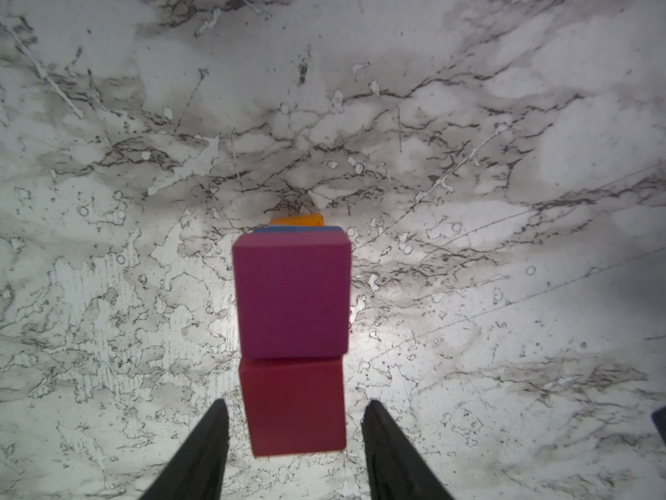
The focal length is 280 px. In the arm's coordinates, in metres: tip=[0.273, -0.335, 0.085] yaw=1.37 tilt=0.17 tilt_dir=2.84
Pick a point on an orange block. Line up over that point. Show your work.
Orange block: at (314, 217)
Spot straight below the gripper: (292, 419)
Error right in the picture ≈ 0.014 m
Error up in the picture ≈ 0.051 m
Picture right, in the arm's axes = (cos(yaw), sin(yaw)) = (cos(1.37), sin(1.37)) = (0.199, 0.980)
Picture up, in the arm's axes = (-sin(yaw), cos(yaw)) = (-0.980, 0.199)
Move = error right × picture right + error up × picture up = 0.014 × (0.199, 0.980) + 0.051 × (-0.980, 0.199) = (-0.047, 0.024) m
Target = tip + move = (0.273, -0.335) + (-0.047, 0.024) = (0.226, -0.311) m
Distance to move = √((-0.047)² + 0.024²) = 0.053 m
Already lined up (within 0.02 m)? 0.053 ≥ 0.02, so no
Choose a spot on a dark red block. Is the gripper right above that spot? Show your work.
Dark red block: at (292, 391)
Spot straight below the gripper: (292, 419)
Error right in the picture ≈ 0.000 m
Error up in the picture ≈ 0.018 m
Picture right, in the arm's axes = (cos(yaw), sin(yaw)) = (cos(1.37), sin(1.37)) = (0.199, 0.980)
Picture up, in the arm's axes = (-sin(yaw), cos(yaw)) = (-0.980, 0.199)
Move = error right × picture right + error up × picture up = 0.000 × (0.199, 0.980) + 0.018 × (-0.980, 0.199) = (-0.018, 0.004) m
Target = tip + move = (0.273, -0.335) + (-0.018, 0.004) = (0.255, -0.331) m
Distance to move = √((-0.018)² + 0.004²) = 0.018 m
Lined up (within 0.02 m)? 0.018 < 0.02, so yes
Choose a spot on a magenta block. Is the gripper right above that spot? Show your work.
Magenta block: at (289, 268)
Spot straight below the gripper: (292, 419)
Error right in the picture ≈ -0.001 m
Error up in the picture ≈ 0.053 m
Picture right, in the arm's axes = (cos(yaw), sin(yaw)) = (cos(1.37), sin(1.37)) = (0.199, 0.980)
Picture up, in the arm's axes = (-sin(yaw), cos(yaw)) = (-0.980, 0.199)
Move = error right × picture right + error up × picture up = -0.001 × (0.199, 0.980) + 0.053 × (-0.980, 0.199) = (-0.052, 0.010) m
Target = tip + move = (0.273, -0.335) + (-0.052, 0.010) = (0.221, -0.325) m
Distance to move = √((-0.052)² + 0.010²) = 0.053 m
Lined up (within 0.02 m)? 0.053 ≥ 0.02, so no
